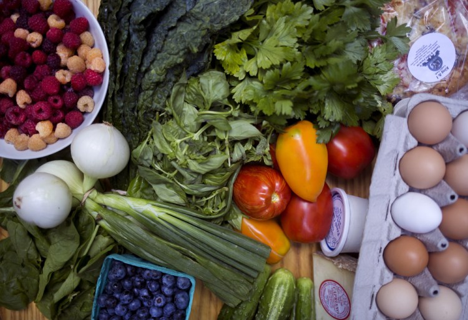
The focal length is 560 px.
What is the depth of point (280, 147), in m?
0.676
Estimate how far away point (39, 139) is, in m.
0.662
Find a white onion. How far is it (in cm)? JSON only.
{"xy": [100, 151], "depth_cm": 65.4}
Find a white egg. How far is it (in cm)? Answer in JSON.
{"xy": [416, 213], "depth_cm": 60.5}
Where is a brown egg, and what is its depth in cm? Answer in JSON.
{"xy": [405, 256], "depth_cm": 60.6}
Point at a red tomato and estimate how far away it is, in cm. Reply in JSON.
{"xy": [308, 218], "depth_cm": 69.1}
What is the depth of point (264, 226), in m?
0.718
